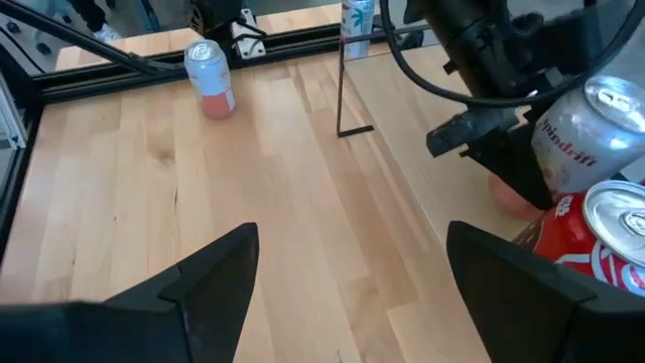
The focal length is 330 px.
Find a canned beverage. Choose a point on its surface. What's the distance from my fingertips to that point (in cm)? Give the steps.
Where the fingertips would meet: at (353, 236), depth ≈ 10.9 cm
Canned beverage: at (578, 131), depth ≈ 22.2 cm
Forward = object depth - fingertip depth = 22.2 - 10.9 = 11.3 cm
Right of the fingertips ≈ 16.6 cm
Down from the fingertips ≈ -5.2 cm
Distance = √(forward² + right² + down²) = √(11.3² + 16.6² + (-5.2)²) = 20.7 cm
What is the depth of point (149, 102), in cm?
62.3
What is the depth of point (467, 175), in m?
0.339
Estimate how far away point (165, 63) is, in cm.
66.4
